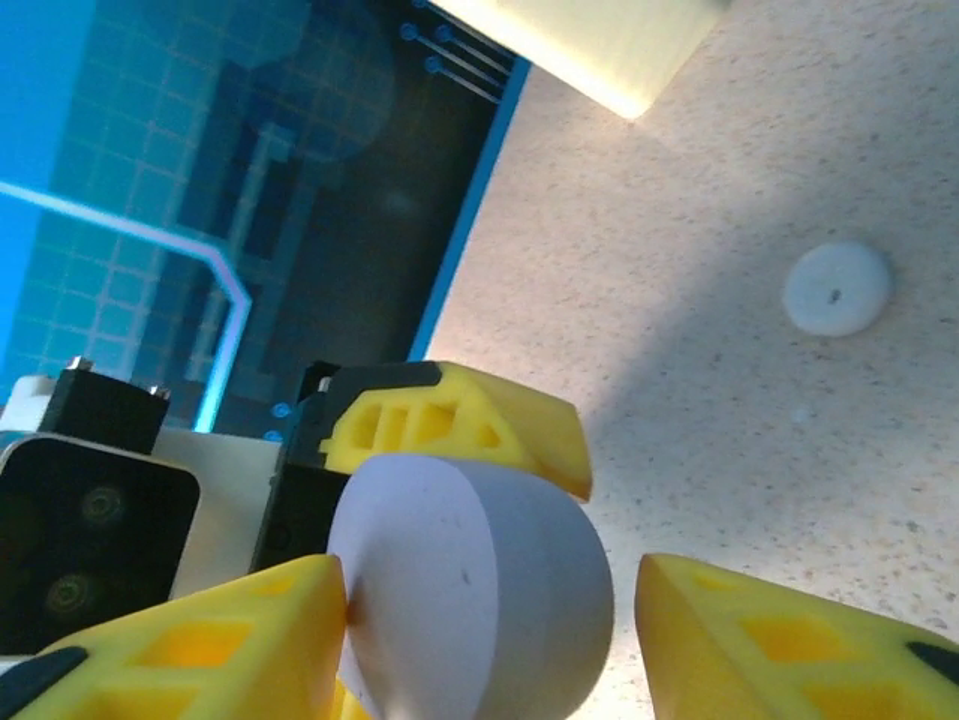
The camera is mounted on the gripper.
How far is the white disc at (836, 293) from the end effector fingertips (inches)? Roughly is fine.
11 in

